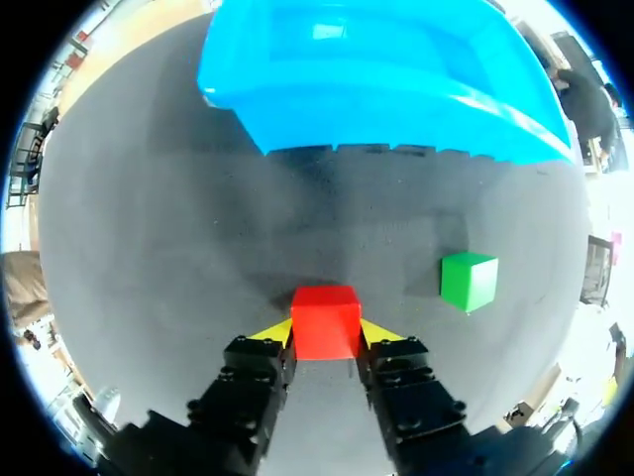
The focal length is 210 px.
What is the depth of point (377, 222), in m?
0.11
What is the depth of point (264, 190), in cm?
10.4
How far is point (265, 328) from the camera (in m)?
0.11
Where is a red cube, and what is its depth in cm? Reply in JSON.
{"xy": [324, 319], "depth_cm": 8.8}
